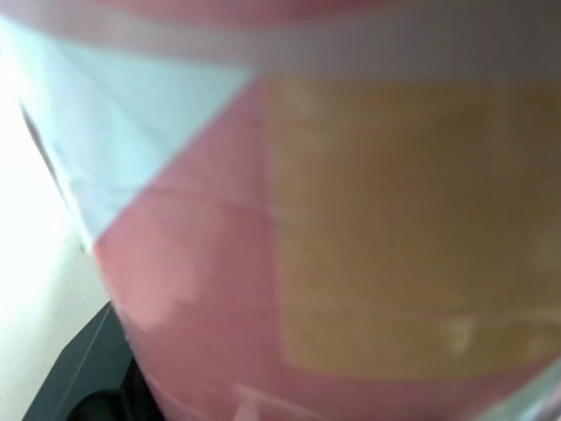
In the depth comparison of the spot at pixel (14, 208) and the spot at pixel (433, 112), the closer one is the spot at pixel (433, 112).
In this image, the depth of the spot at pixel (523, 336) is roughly 5.2 centimetres.
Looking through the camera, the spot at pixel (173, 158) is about 4.9 centimetres away.
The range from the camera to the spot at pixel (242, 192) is 4.7 centimetres.
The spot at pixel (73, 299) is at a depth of 14.1 centimetres.
